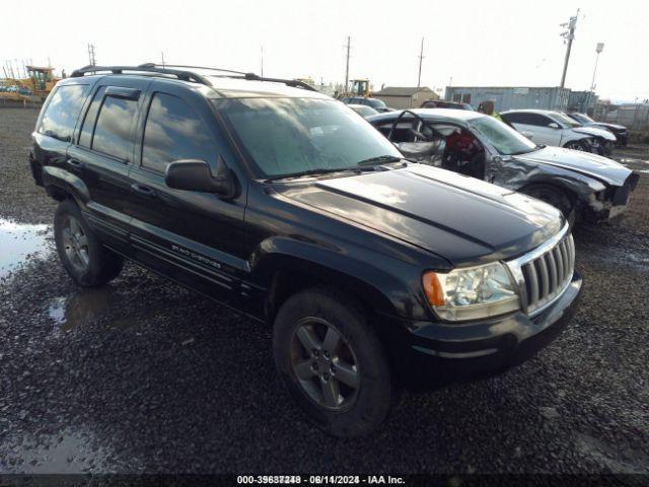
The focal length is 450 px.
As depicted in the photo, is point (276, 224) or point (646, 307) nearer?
point (276, 224)

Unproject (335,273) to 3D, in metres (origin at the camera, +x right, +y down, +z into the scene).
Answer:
(0.05, 0.15, 2.19)

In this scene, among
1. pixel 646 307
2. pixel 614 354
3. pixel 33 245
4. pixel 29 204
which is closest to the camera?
pixel 614 354

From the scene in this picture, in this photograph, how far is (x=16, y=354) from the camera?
318 cm

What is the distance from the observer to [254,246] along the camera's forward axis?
8.50 feet

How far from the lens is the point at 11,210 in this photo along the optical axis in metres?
6.82

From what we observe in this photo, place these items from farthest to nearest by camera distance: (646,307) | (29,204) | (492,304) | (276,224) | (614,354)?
1. (29,204)
2. (646,307)
3. (614,354)
4. (276,224)
5. (492,304)

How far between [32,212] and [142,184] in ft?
15.5

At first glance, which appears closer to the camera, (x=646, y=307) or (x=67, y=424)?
(x=67, y=424)

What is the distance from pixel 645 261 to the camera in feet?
17.4

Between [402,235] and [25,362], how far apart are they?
107 inches

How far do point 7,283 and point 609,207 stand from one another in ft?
22.3

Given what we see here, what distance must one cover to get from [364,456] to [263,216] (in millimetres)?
1377

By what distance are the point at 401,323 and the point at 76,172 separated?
3233 millimetres

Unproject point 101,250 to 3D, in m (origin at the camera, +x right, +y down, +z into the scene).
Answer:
(-1.96, 0.06, 3.98)

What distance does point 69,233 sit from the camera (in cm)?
430

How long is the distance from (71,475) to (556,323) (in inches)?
100.0

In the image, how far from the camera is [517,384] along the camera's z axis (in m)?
2.95

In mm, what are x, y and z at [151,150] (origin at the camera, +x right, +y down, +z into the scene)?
(-1216, -653, 3178)

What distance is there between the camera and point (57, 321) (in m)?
3.66

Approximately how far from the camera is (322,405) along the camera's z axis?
247 cm

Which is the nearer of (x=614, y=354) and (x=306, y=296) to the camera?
(x=306, y=296)

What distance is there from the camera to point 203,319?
12.2 feet
